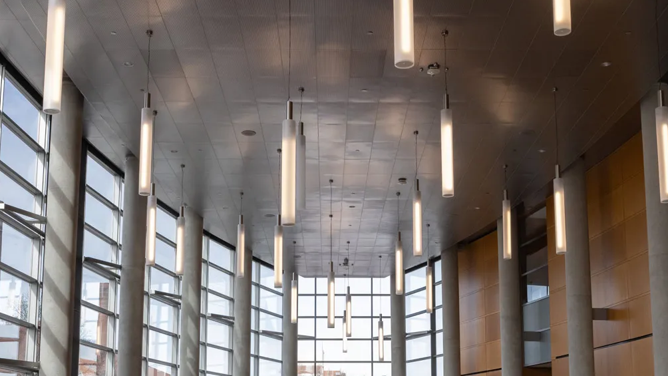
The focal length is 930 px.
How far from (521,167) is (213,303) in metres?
11.1

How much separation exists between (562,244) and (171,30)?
636cm

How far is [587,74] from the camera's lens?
14.3 m

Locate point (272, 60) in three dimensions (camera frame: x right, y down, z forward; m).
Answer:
(-0.90, -1.84, 13.73)

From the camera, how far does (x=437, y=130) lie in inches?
669

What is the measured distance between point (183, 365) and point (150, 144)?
1371cm

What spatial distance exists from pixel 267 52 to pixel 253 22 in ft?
3.25

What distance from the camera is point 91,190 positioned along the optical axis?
1886cm

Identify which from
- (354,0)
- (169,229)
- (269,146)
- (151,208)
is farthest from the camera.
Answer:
(169,229)

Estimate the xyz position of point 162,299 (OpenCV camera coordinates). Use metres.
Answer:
(-4.24, 2.75, 22.84)

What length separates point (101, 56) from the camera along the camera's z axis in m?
13.7

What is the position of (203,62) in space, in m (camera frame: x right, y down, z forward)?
(-1.93, -1.83, 13.86)

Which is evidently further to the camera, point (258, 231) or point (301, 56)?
point (258, 231)

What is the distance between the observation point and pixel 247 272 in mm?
27052

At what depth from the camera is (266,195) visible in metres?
22.1

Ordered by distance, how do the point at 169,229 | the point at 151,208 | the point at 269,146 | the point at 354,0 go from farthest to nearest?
1. the point at 169,229
2. the point at 269,146
3. the point at 151,208
4. the point at 354,0

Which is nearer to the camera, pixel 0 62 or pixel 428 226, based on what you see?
pixel 0 62

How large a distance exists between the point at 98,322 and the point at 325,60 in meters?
8.19

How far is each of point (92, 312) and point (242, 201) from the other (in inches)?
215

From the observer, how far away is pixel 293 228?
26036mm

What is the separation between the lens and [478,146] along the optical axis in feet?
58.9

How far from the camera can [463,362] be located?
27663mm

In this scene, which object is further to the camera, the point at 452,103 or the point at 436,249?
the point at 436,249
